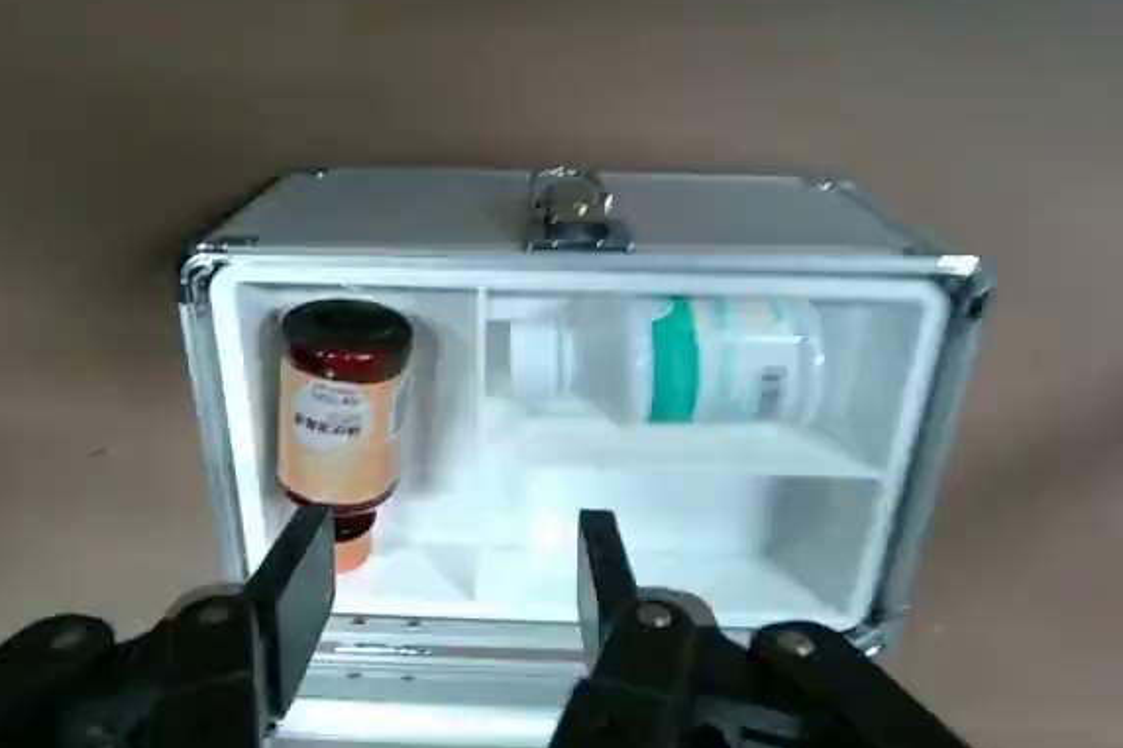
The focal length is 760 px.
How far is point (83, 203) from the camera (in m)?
0.351
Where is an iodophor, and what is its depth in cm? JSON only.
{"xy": [338, 411], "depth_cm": 24.4}
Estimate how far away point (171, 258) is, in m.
0.360
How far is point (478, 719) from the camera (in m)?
0.289
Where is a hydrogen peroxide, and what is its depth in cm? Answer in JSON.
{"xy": [688, 358], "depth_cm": 23.5}
